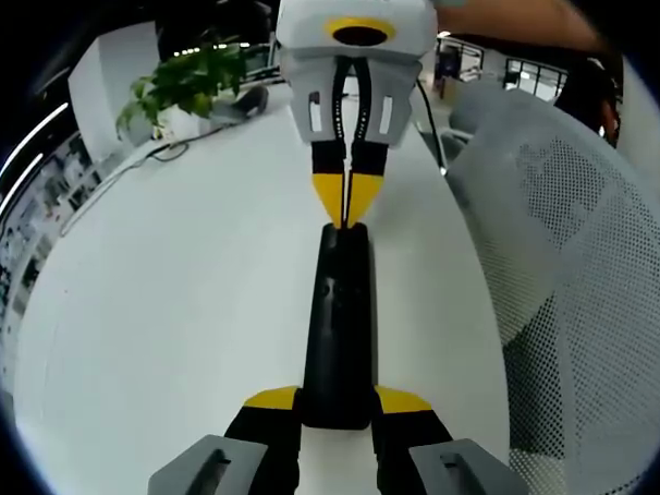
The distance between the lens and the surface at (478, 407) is 0.096 m.
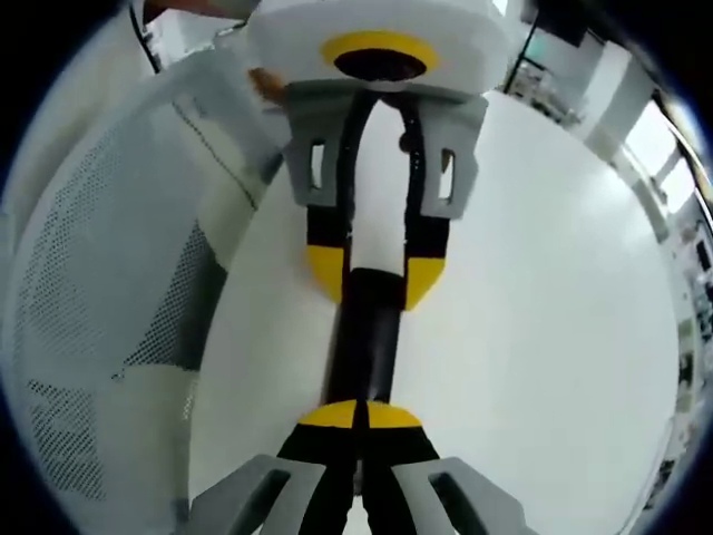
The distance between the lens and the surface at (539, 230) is 0.205 m.
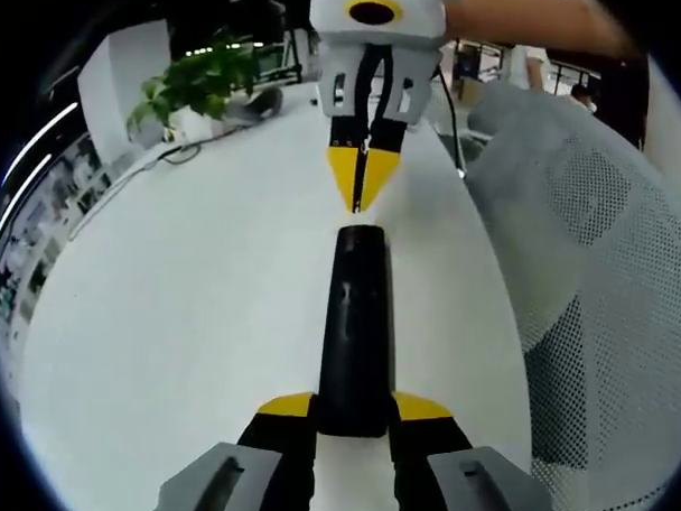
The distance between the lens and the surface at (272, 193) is 0.272 m.
